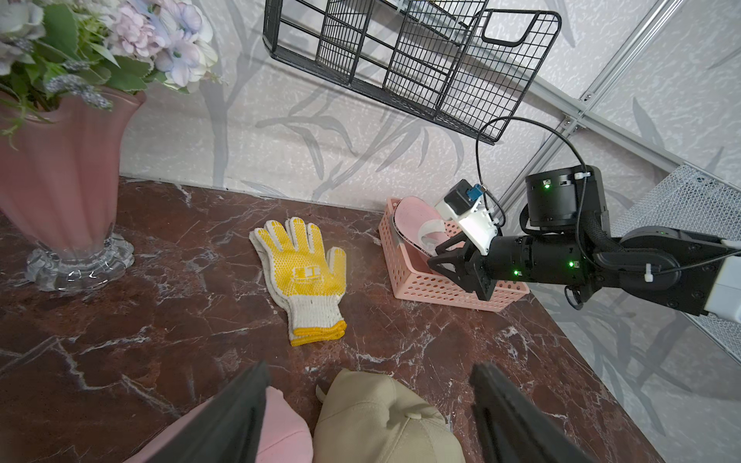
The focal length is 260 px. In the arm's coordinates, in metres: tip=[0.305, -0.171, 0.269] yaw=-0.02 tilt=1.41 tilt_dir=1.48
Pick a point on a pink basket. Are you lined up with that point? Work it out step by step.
Pink basket: at (420, 285)
Spot straight below the gripper: below the image
Error right in the image ≈ 0.187 m
Error up in the image ≈ 0.273 m
Image right, in the arm's axes = (cos(yaw), sin(yaw)) = (cos(-0.02), sin(-0.02)) = (1.000, -0.020)
Image up, in the arm's axes = (-sin(yaw), cos(yaw)) = (0.020, 1.000)
Move = error right * image right + error up * image up = 0.187 * (1.000, -0.020) + 0.273 * (0.020, 1.000) = (0.192, 0.269) m
Goal = tip + move = (0.305, -0.171) + (0.192, 0.269) = (0.497, 0.098) m
Length of the move = sqrt(0.192^2 + 0.269^2) = 0.330 m
Lined up (within 0.02 m)? 0.330 >= 0.02, so no
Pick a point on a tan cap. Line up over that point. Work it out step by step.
Tan cap: at (379, 425)
Spot straight below the gripper: below the image
Error right in the image ≈ 0.078 m
Error up in the image ≈ 0.043 m
Image right, in the arm's axes = (cos(yaw), sin(yaw)) = (cos(-0.02), sin(-0.02)) = (1.000, -0.020)
Image up, in the arm's axes = (-sin(yaw), cos(yaw)) = (0.020, 1.000)
Move = error right * image right + error up * image up = 0.078 * (1.000, -0.020) + 0.043 * (0.020, 1.000) = (0.079, 0.041) m
Goal = tip + move = (0.305, -0.171) + (0.079, 0.041) = (0.384, -0.130) m
Length of the move = sqrt(0.079^2 + 0.041^2) = 0.089 m
Lined up before the move (within 0.02 m)? 0.089 >= 0.02, so no
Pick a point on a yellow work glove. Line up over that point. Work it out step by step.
Yellow work glove: at (305, 277)
Spot straight below the gripper: below the image
Error right in the image ≈ -0.012 m
Error up in the image ≈ 0.254 m
Image right, in the arm's axes = (cos(yaw), sin(yaw)) = (cos(-0.02), sin(-0.02)) = (1.000, -0.020)
Image up, in the arm's axes = (-sin(yaw), cos(yaw)) = (0.020, 1.000)
Move = error right * image right + error up * image up = -0.012 * (1.000, -0.020) + 0.254 * (0.020, 1.000) = (-0.007, 0.254) m
Goal = tip + move = (0.305, -0.171) + (-0.007, 0.254) = (0.298, 0.083) m
Length of the move = sqrt((-0.007)^2 + 0.254^2) = 0.254 m
Lined up before the move (within 0.02 m)? 0.254 >= 0.02, so no
